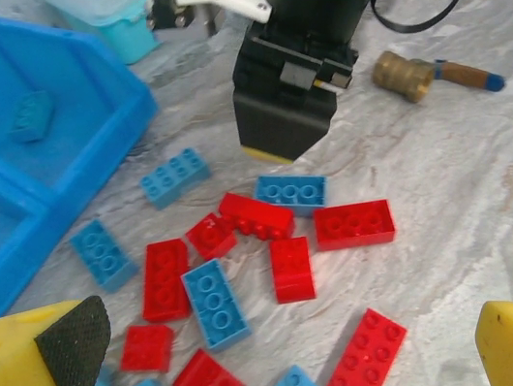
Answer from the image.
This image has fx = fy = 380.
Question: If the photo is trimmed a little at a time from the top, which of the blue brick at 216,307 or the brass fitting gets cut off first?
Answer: The brass fitting

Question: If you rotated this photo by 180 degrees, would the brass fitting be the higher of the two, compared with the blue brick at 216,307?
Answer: No

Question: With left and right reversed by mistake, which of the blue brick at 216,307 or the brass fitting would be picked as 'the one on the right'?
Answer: The blue brick

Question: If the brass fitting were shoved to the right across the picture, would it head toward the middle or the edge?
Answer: The edge

